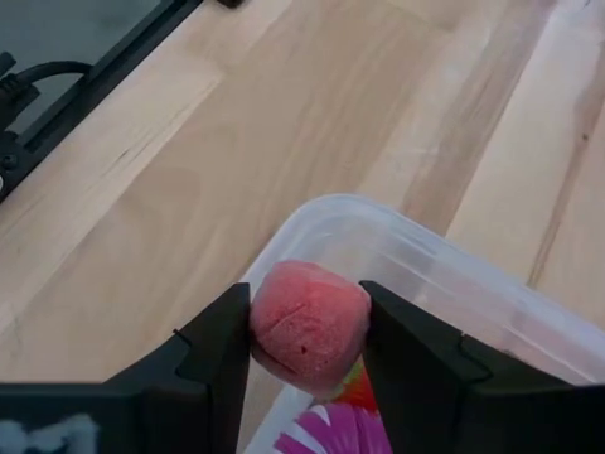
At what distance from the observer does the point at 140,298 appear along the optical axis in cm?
16.7

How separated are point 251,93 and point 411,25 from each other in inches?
4.38

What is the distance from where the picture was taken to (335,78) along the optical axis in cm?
22.8

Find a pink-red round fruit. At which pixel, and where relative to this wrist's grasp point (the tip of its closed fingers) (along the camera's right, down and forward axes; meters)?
(308,320), offset (0.001, 0.000, -0.028)

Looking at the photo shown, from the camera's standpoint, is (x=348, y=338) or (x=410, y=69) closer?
(x=348, y=338)

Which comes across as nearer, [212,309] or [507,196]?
[212,309]

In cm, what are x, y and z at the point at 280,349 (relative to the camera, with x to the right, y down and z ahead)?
(-0.5, 2.5, 8.3)

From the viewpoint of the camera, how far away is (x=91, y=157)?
0.188m

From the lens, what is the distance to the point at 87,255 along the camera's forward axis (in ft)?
0.557

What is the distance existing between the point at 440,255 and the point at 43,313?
15.6 centimetres

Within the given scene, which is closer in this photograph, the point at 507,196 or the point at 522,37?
the point at 507,196

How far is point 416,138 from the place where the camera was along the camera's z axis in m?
0.219

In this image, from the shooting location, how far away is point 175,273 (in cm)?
17.3

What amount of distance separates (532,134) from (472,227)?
7.2 cm

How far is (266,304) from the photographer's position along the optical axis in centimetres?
8.4

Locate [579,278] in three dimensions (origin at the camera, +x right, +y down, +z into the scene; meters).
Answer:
(0.128, 0.024, 0.201)

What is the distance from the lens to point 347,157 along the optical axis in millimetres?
208

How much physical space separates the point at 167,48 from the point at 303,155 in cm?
10.0
